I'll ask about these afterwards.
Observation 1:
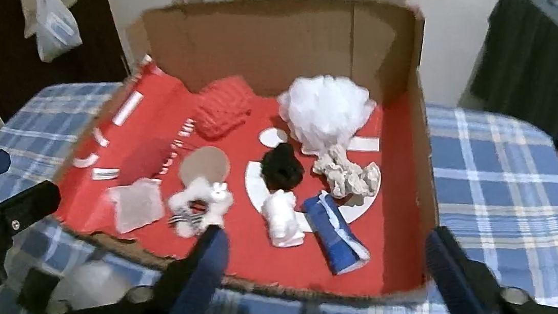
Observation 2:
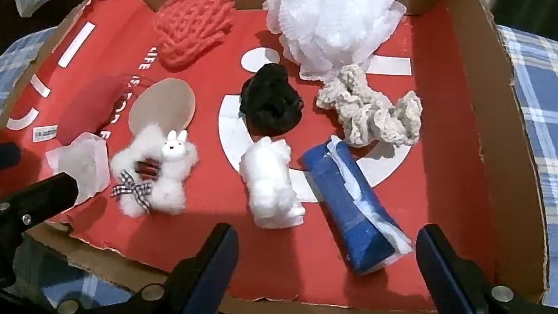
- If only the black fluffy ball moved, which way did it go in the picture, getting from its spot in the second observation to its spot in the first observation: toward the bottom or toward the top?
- toward the bottom
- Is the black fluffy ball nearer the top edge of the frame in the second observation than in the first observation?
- yes
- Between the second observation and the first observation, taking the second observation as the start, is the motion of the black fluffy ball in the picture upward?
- no
